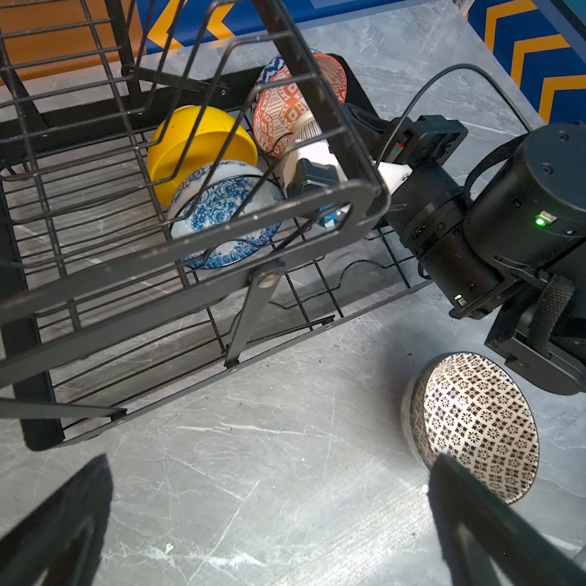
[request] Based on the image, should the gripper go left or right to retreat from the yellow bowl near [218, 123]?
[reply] right
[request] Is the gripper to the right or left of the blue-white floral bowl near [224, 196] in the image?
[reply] right
